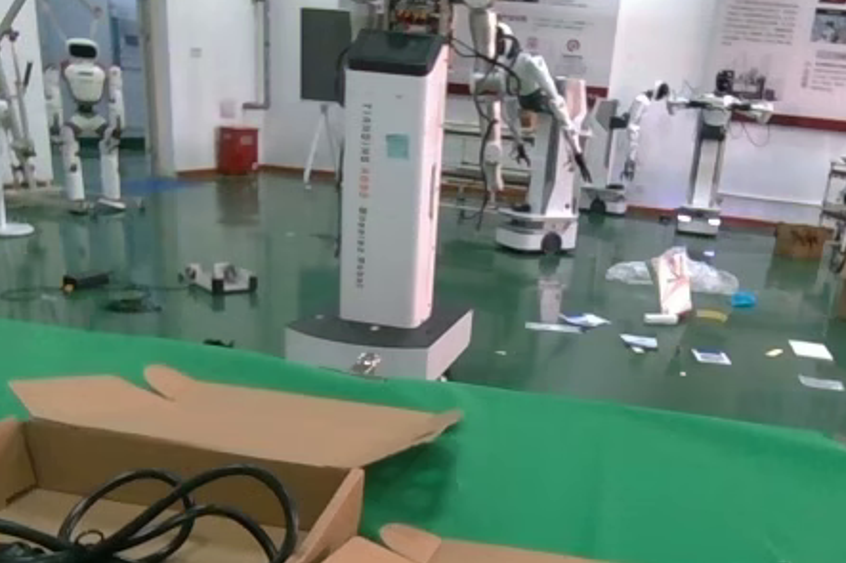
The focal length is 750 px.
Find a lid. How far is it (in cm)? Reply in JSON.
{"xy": [384, 432], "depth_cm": 62.5}
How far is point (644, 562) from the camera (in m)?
0.51
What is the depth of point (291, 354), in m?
2.50
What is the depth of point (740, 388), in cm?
328.4
